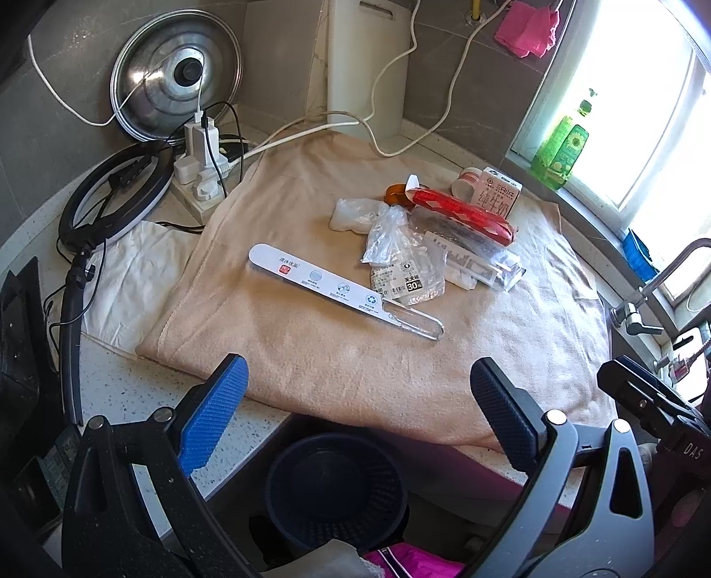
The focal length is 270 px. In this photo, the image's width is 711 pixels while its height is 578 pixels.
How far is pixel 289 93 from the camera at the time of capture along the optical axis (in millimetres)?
438

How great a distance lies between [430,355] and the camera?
0.27m

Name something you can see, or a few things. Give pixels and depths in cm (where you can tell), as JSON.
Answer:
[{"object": "long white toothbrush package", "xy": [342, 289], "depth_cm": 27.9}, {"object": "pot lid", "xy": [173, 76]}, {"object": "red wrapper", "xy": [462, 214], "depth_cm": 30.6}, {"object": "white cutting board", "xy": [369, 67], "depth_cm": 41.9}, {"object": "beige towel", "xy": [338, 356], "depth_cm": 24.9}, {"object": "dark blue bin", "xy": [338, 489], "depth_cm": 50.4}]

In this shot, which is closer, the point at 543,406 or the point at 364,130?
the point at 543,406

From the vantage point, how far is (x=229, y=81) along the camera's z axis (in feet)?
1.40

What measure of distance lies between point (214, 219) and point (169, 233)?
0.07m

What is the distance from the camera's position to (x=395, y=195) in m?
0.39

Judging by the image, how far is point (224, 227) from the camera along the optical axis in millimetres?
312

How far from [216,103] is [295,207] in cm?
34.5

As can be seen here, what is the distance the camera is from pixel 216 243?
296 mm

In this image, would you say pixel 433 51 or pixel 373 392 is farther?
pixel 433 51

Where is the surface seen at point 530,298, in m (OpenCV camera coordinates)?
(0.247, 0.023, 0.337)

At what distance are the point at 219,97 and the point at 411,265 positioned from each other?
528 millimetres

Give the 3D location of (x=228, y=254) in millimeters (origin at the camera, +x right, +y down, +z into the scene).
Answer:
(-150, -32, 293)

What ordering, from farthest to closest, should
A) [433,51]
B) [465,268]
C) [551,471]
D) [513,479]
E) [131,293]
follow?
[433,51]
[465,268]
[131,293]
[513,479]
[551,471]

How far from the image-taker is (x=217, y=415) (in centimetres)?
7.9

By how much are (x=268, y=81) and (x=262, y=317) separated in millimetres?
498

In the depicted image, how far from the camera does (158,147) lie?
13.07 inches
